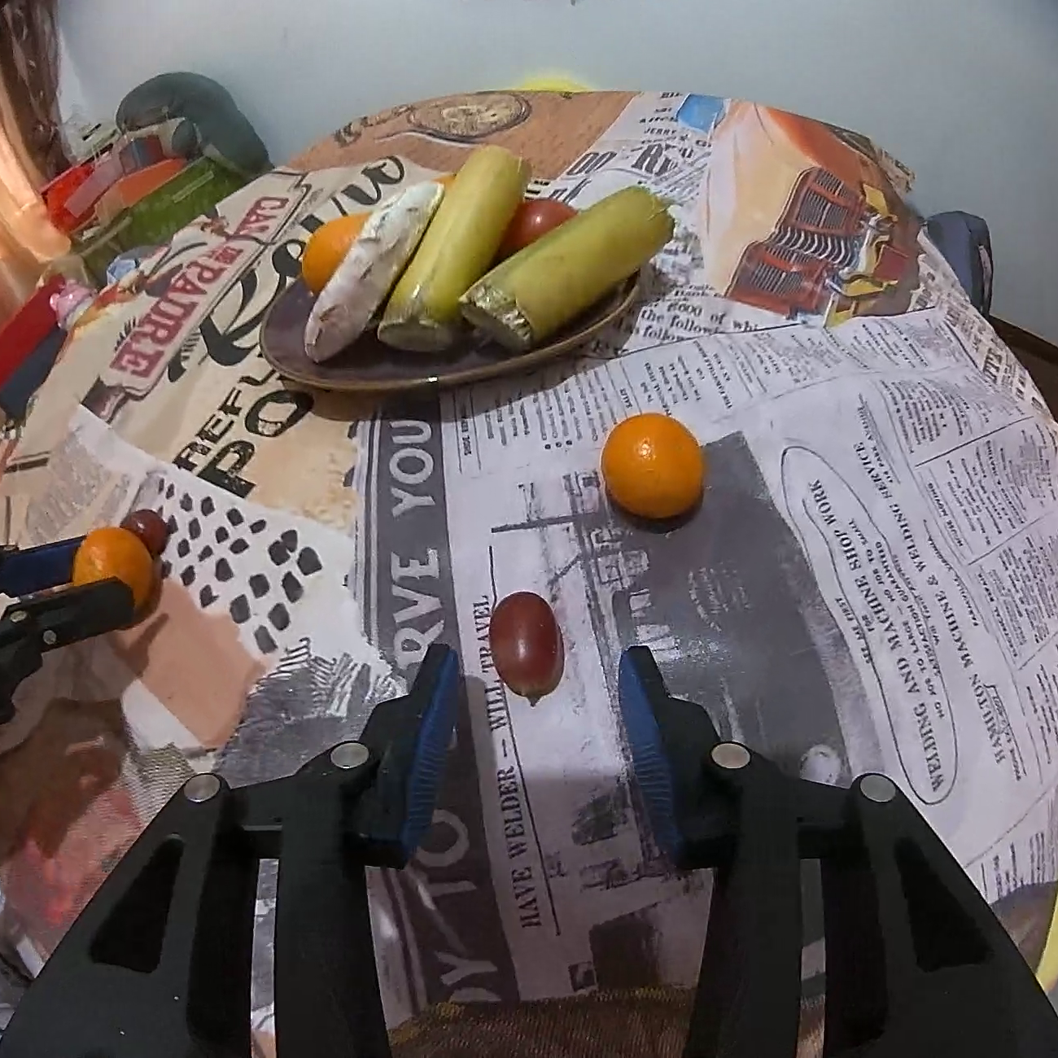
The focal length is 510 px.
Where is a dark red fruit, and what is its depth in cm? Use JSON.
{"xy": [524, 630], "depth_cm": 13.4}
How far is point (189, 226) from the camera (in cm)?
32.0
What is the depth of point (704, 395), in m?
0.19
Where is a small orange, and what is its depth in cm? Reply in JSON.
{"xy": [651, 465], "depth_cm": 14.8}
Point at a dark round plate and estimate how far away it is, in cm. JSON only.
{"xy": [366, 365], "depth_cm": 20.2}
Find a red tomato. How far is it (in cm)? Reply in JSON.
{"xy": [538, 218], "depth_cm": 20.5}
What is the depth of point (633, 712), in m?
0.10
